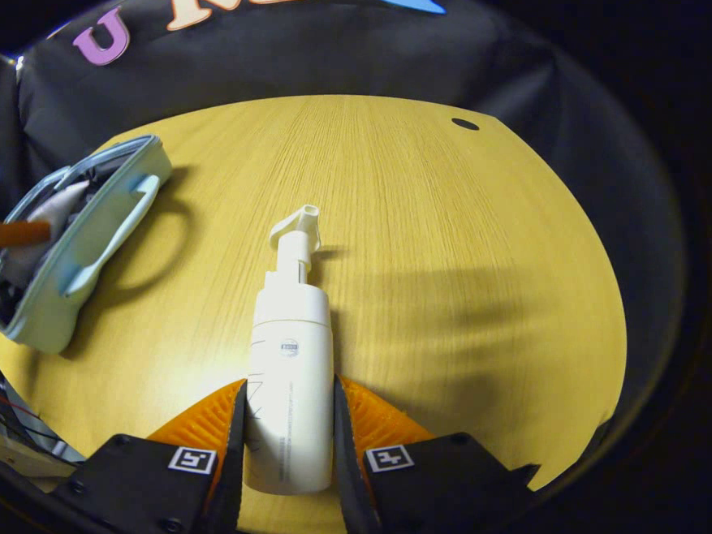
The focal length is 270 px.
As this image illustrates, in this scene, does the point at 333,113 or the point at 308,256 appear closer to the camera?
the point at 308,256

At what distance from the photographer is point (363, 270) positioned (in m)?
0.201

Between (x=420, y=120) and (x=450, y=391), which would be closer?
(x=450, y=391)

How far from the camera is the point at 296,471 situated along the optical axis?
0.078 meters

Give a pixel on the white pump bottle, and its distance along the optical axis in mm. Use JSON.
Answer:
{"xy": [290, 359], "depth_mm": 114}

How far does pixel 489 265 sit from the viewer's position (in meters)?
0.211

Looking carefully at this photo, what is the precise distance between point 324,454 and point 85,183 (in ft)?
1.751

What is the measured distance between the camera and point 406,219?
0.236 m

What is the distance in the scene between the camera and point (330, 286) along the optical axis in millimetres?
191

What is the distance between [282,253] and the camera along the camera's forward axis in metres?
0.161

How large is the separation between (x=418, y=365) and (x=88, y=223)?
0.321 metres

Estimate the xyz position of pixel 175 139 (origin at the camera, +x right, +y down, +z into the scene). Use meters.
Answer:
(-0.339, -0.307, 0.368)

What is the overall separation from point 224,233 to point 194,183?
0.418 feet

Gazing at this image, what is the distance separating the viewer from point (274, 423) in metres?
0.093

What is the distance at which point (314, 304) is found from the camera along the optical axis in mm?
138

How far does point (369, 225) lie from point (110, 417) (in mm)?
302

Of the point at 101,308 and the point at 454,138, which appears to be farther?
the point at 454,138

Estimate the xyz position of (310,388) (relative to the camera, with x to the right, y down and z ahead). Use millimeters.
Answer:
(-19, 65, 109)
